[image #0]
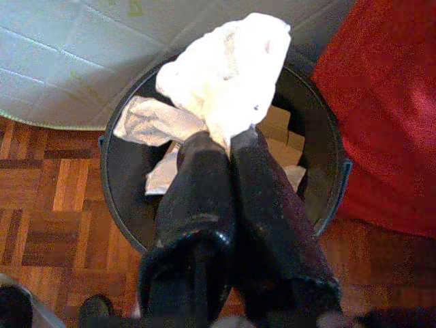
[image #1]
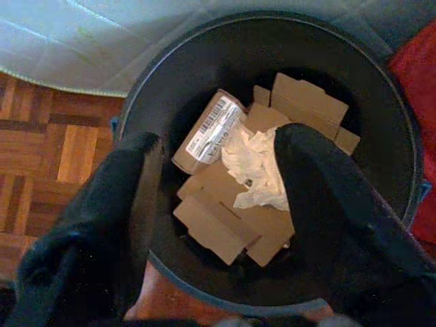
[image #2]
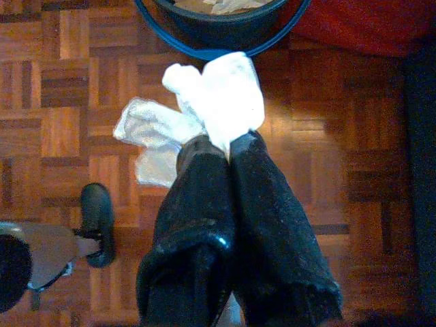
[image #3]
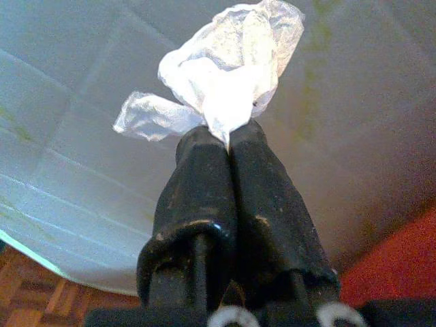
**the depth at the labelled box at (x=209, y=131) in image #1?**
Approx. 381 mm

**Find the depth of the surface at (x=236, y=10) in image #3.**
Approx. 96 mm

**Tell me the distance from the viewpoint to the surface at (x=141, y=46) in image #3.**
Approx. 208 mm

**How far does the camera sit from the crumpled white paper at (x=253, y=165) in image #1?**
Approx. 378 mm

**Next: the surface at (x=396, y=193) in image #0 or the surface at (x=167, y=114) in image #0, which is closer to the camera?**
The surface at (x=167, y=114) in image #0

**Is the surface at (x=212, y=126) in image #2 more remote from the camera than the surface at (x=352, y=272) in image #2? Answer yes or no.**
No

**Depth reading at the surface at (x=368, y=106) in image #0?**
Approx. 256 mm

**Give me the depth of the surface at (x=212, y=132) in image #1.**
Approx. 383 mm

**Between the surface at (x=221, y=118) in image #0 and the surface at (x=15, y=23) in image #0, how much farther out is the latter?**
Approx. 244 mm

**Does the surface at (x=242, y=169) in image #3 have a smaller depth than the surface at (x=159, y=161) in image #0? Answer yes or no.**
Yes

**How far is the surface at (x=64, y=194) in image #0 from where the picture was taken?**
Approx. 664 mm

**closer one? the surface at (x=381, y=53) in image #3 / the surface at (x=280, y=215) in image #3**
The surface at (x=280, y=215) in image #3

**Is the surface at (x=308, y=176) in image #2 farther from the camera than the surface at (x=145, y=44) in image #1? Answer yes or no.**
Yes

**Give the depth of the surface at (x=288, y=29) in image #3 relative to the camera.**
Approx. 103 mm

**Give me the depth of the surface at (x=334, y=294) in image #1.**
Approx. 68 mm

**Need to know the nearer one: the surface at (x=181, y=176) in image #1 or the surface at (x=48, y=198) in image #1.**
The surface at (x=181, y=176) in image #1

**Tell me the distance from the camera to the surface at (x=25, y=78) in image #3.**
Approx. 241 mm

